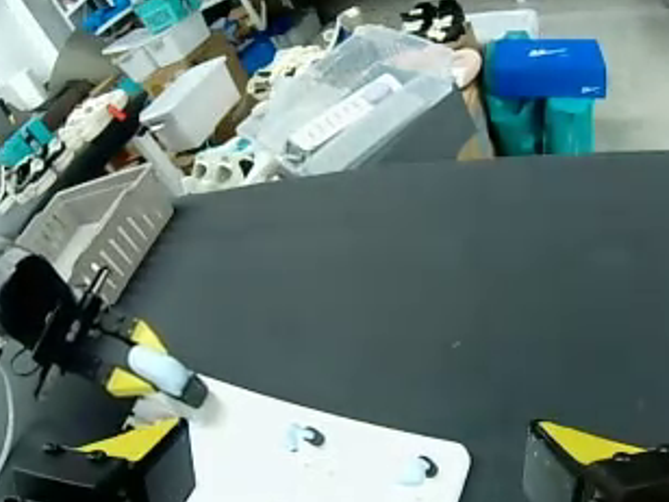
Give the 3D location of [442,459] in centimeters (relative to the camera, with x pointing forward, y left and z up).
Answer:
(24.0, -6.1, -12.1)

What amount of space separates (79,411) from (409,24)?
1.26 meters

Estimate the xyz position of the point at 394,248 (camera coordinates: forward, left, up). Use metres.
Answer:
(0.389, -0.051, 0.002)

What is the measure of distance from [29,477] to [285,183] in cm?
49.5

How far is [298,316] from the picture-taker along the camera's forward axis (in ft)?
1.26

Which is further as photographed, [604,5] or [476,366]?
[604,5]

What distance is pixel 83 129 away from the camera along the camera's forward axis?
130.2 centimetres

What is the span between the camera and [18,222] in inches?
44.79

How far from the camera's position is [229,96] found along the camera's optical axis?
189.9cm

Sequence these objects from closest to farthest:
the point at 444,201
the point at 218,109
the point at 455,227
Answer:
the point at 455,227, the point at 444,201, the point at 218,109

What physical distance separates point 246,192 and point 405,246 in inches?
10.36

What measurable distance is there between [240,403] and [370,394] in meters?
0.10

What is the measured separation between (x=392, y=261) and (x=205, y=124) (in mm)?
1614

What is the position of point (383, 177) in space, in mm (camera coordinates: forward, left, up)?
(465, -50, 76)

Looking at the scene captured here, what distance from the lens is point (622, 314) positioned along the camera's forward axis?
0.831 ft

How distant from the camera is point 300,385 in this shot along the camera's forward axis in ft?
1.09

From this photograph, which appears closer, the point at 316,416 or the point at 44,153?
the point at 316,416

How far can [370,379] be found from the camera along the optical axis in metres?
0.31

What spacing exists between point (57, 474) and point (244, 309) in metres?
0.36

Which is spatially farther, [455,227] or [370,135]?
[370,135]

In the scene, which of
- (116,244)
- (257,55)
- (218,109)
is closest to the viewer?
(116,244)

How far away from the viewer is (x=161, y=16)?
2.44m

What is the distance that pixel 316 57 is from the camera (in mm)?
1353
